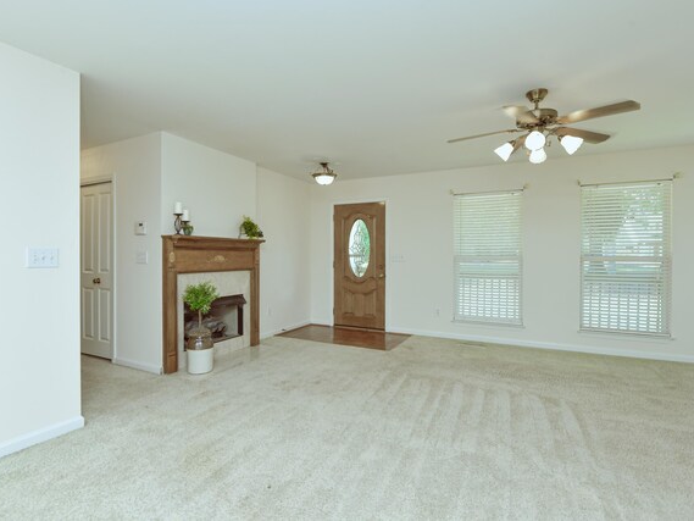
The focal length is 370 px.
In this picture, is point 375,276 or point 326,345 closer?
point 326,345

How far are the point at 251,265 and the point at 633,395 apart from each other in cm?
427

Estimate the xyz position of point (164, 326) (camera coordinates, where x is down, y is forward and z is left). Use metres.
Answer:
(0.68, 3.80, 1.89)

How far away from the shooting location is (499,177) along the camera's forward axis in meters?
5.25

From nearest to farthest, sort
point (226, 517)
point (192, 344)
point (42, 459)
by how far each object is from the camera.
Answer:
point (226, 517), point (42, 459), point (192, 344)

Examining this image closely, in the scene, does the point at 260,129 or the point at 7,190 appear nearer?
the point at 7,190

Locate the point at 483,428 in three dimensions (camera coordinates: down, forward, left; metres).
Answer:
(1.20, 2.65, -0.97)

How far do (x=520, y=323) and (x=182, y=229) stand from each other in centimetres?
450

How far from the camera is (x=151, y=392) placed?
3275 millimetres

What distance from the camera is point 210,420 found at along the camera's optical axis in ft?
8.97

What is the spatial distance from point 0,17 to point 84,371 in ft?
10.5

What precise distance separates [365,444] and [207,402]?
4.71ft

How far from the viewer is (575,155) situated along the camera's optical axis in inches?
189

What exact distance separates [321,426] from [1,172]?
8.55 feet

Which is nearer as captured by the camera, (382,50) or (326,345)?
(382,50)

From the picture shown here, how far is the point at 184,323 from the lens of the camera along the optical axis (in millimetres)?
4297

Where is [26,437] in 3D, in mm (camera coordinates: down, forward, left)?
(1126, 2334, 2043)

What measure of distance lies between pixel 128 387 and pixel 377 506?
2.66m

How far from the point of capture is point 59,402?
8.22 feet

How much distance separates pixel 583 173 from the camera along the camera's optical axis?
4796 mm

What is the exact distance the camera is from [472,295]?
5.48 meters

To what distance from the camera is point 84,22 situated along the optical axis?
79.4 inches

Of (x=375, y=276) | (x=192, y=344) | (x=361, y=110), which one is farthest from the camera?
(x=375, y=276)
